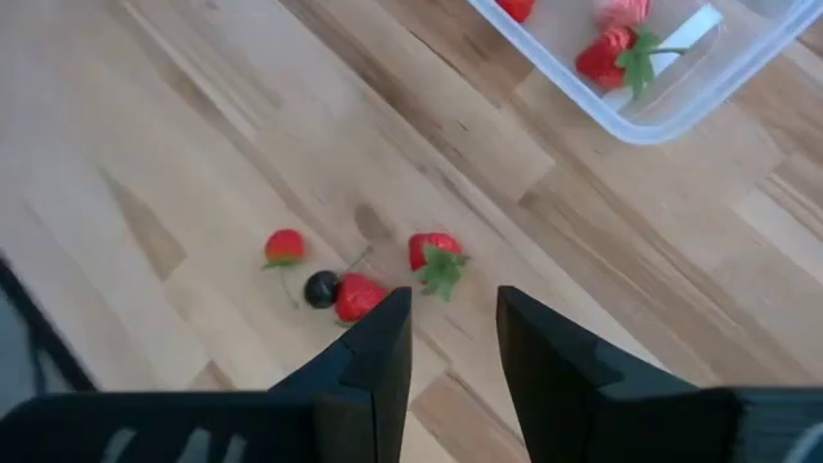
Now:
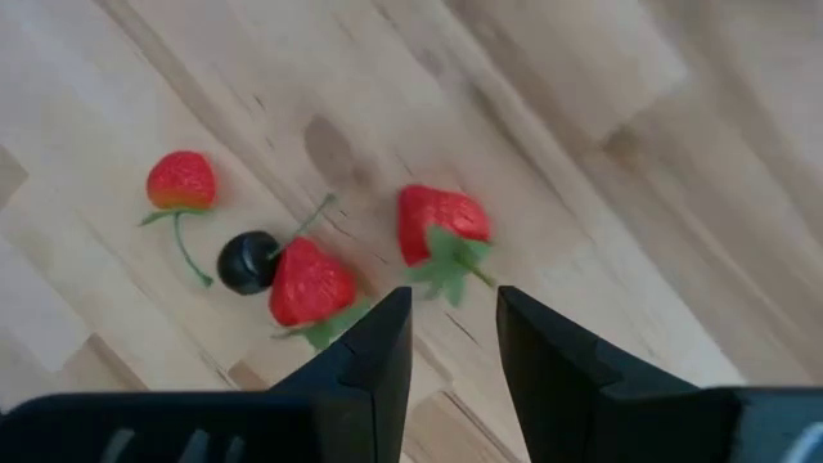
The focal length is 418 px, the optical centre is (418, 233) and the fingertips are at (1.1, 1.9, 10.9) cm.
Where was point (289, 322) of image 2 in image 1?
[349, 319]
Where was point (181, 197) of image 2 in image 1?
[283, 254]
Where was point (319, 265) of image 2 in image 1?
[364, 285]
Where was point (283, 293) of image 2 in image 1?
[345, 299]
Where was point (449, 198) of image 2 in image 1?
[437, 234]
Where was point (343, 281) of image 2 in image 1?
[378, 294]
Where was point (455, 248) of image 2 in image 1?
[443, 262]
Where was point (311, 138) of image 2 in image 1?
[358, 216]
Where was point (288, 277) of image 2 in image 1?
[347, 290]
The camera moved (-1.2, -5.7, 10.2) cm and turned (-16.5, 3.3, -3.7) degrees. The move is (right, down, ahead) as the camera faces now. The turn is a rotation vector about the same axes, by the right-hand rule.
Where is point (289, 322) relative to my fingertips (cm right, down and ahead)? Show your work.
In image 1: (349, 319)
Lens distortion: small
With the camera's turn undone = (349, 319) rotated by (16.5, -3.3, 3.7) degrees = (324, 192)
Disparity in y = 192 - 322 = -130 px
Pixels from centre = 192 - 233 = -41 px
Depth = (focal length × move down - pixels from centre × move ahead) / disparity = (418 × (-5.7) - (-41) × 10.2) / (-130) = (-2382.6 - (-418.2)) / (-130) = -1964.4 / (-130) = 15.1 cm
Right of the camera = (x - centre x) × depth / focal length = (289 - 418) × 15.1 / 418 = -4.7 cm
Down from the camera = (y - centre y) × depth / focal length = (322 - 233) × 15.1 / 418 = 3.2 cm
From the fingertips = (right, down, depth) - fingertips = (-4.7, 3.2, 15.1) - (1.1, 1.9, 10.9) = (-5.8, 1.3, 4.2) cm
Between the fingers? no
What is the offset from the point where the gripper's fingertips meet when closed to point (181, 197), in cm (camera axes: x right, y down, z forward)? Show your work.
In image 1: (283, 254)
Lens distortion: small
With the camera's turn undone = (283, 254) rotated by (16.5, -3.3, 3.7) degrees = (254, 121)
Disparity in y = 121 - 197 = -76 px
Pixels from centre = 121 - 233 = -112 px
Depth = (focal length × move down - pixels from centre × move ahead) / disparity = (418 × (-5.7) - (-112) × 10.2) / (-76) = (-2382.6 - (-1142.4)) / (-76) = -1240.2 / (-76) = 16.3 cm
Right of the camera = (x - centre x) × depth / focal length = (181 - 418) × 16.3 / 418 = -9.2 cm
Down from the camera = (y - centre y) × depth / focal length = (197 - 233) × 16.3 / 418 = -1.4 cm
From the fingertips = (right, down, depth) - fingertips = (-9.2, -1.4, 16.3) - (1.1, 1.9, 10.9) = (-10.3, -3.3, 5.4) cm
Between the fingers? no
